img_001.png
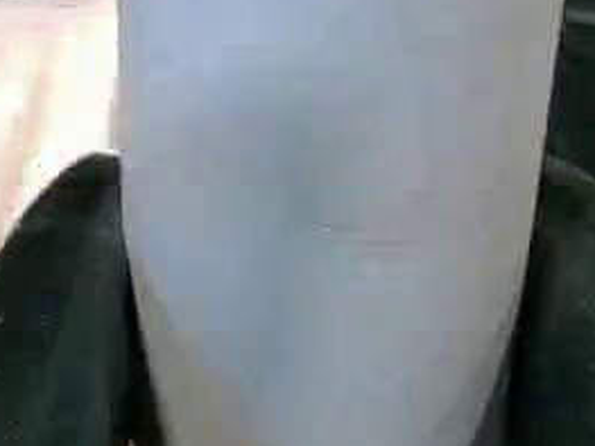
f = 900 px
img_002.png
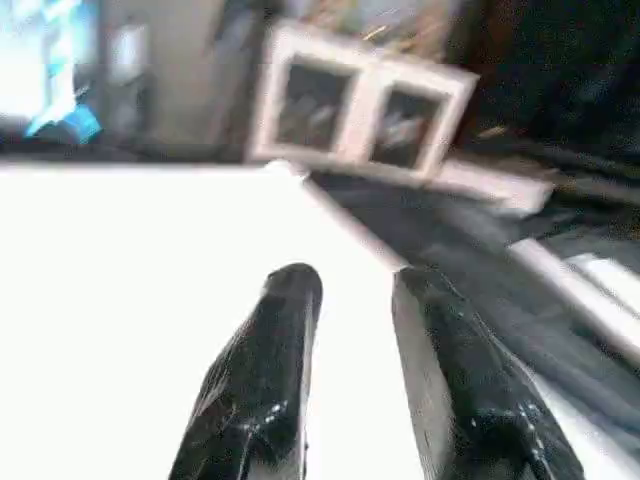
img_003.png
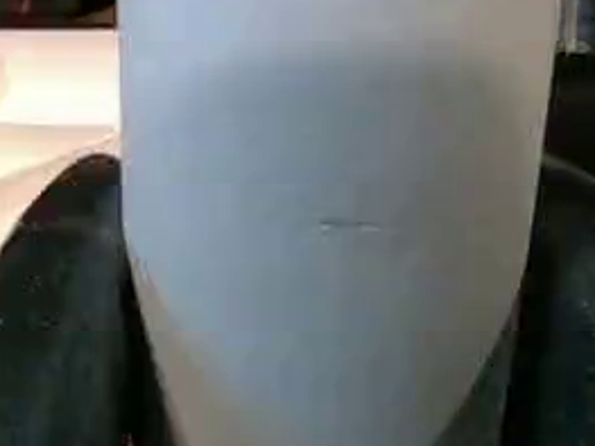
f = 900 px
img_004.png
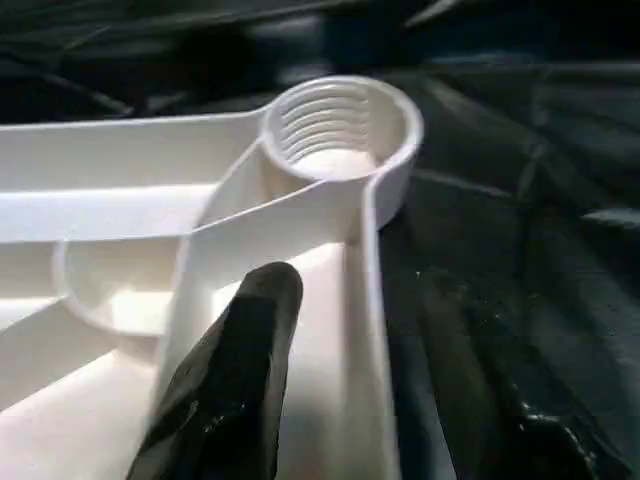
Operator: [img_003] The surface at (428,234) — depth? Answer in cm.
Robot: 8.2 cm
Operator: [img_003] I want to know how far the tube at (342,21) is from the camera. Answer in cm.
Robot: 7.2 cm
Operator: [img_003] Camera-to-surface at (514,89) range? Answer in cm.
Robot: 8.1 cm
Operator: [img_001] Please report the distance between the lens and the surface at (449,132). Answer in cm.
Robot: 7.6 cm
